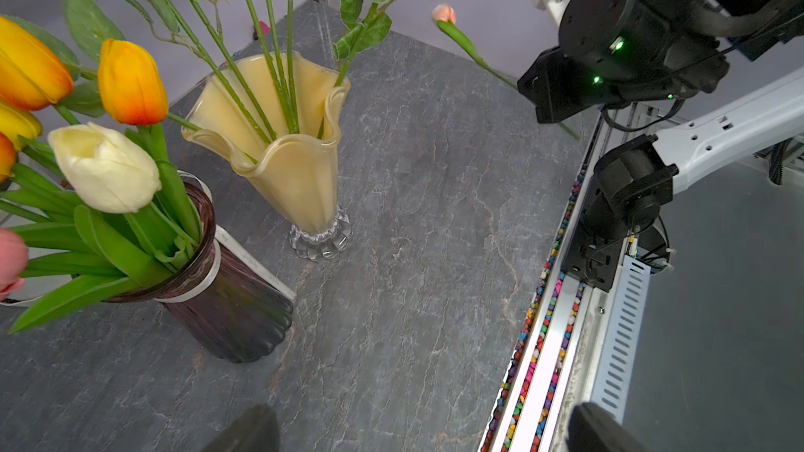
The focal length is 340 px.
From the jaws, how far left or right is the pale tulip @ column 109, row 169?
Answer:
13.9 cm left or so.
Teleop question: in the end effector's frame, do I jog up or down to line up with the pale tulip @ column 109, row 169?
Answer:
It's up.
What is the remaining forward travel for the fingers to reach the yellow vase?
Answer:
I'd say 23.6 cm.
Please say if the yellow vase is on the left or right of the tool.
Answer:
I'd say left.
